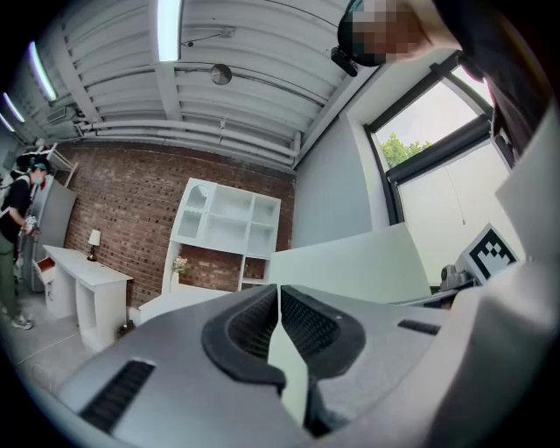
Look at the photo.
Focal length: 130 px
Who is nearer to the camera, the spot at x=188, y=273 or the spot at x=297, y=130? -> the spot at x=188, y=273
Which one is closer up, the spot at x=342, y=118 or the spot at x=199, y=136? -> the spot at x=342, y=118
What's the extra depth of the spot at x=297, y=108 beyond the spot at x=212, y=308? -> 1.27 metres
distance from camera to the shelf near x=228, y=223? -> 1.43 metres
How much distance separates the camera from the spot at x=199, y=126? -> 1.20 metres
